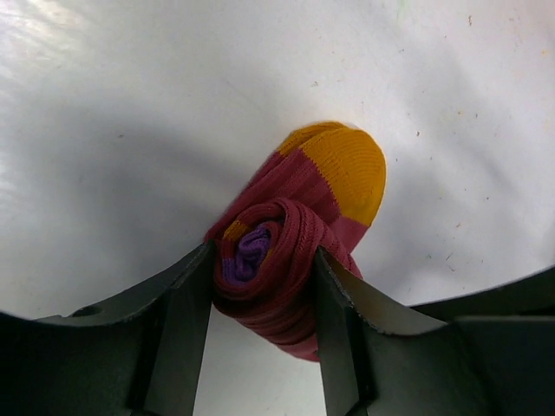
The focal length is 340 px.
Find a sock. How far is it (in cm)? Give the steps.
Position in the image: (315, 195)
Opposite edges: (246, 326), (352, 128)
Size in pixels = √((352 − 246)² + (326 − 128)²) = 225 px
Physical size ≈ 10.5 cm
Distance from the camera = focal length × physical size / size in pixels = 340 × 10.5 / 225 = 15.9 cm
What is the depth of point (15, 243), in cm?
11.6
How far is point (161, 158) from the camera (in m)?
0.133
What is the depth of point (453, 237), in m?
0.274
